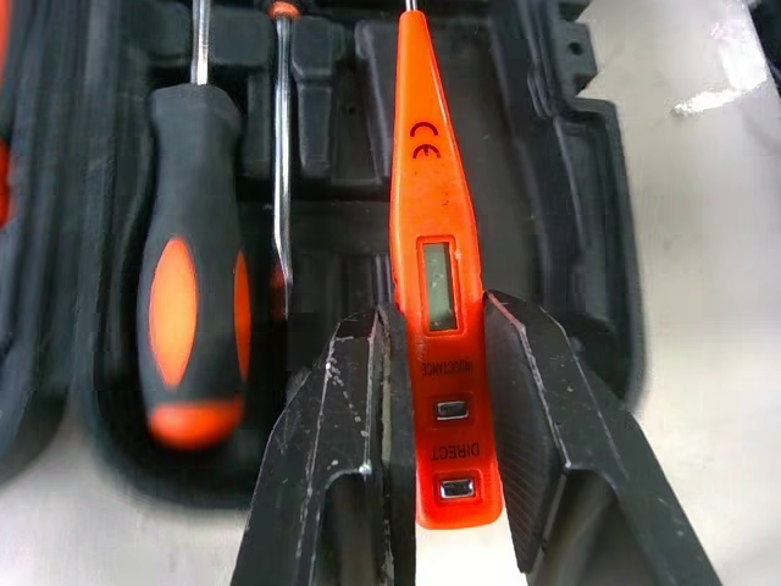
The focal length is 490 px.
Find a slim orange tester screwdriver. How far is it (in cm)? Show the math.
Position in the image: (435, 250)
Opposite edges: (393, 268), (478, 259)
Apparent size = √((478 − 393)² + (268 − 259)²) = 85 px
Real size ≈ 1.7 cm
Depth = focal length × real size ÷ apparent size = 490 × 1.7 ÷ 85 = 9.8 cm
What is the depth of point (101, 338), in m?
0.10
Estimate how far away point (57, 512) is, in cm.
10.7
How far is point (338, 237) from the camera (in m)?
0.14
